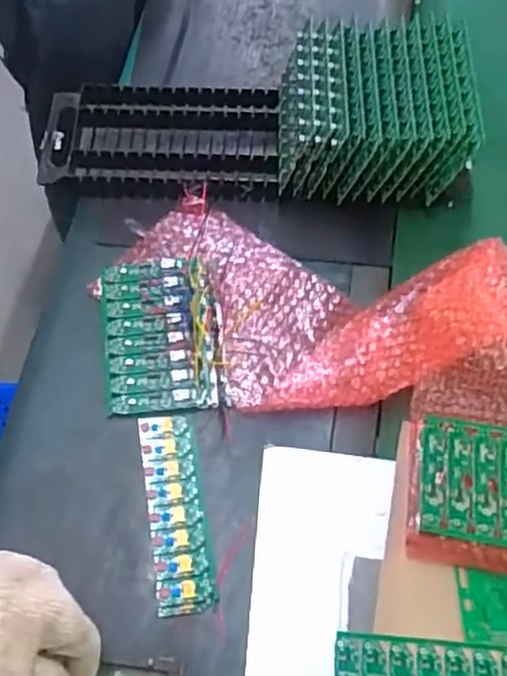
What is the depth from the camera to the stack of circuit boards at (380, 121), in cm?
69.1
